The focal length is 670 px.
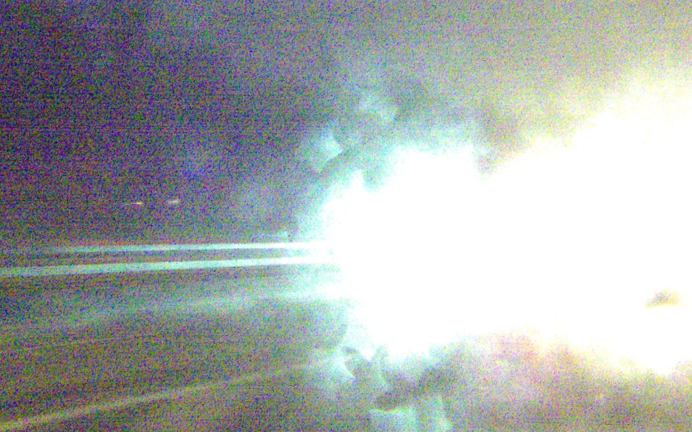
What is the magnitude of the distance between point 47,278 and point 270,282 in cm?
638

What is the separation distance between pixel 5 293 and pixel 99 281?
1.92m

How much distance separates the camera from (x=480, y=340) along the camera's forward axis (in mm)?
8434

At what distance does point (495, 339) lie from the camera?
27.4 feet

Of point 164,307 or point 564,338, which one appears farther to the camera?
point 164,307

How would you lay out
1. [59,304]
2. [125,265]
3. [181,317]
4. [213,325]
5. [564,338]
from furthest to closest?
[125,265], [59,304], [181,317], [213,325], [564,338]

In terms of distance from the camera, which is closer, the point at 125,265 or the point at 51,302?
the point at 51,302

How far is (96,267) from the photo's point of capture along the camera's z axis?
1469cm

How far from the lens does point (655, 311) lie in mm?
11039

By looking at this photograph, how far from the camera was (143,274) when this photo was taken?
1545cm

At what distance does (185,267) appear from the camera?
16.4m

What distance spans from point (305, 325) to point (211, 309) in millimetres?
2854

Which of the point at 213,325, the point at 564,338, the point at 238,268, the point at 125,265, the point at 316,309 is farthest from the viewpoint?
the point at 238,268

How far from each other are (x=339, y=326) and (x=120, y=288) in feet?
24.1

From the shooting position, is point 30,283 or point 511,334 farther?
point 30,283

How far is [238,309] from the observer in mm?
12595

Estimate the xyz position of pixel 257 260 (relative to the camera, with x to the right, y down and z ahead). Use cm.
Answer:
(-247, 117, 1817)

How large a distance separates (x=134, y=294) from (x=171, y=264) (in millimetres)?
1122

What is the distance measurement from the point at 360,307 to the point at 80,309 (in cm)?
531

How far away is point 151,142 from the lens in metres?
56.6

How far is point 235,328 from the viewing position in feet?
33.6

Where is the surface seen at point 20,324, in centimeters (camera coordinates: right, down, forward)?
(-540, 172, 1085)

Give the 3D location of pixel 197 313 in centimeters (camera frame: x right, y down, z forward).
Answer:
(-273, 171, 1211)
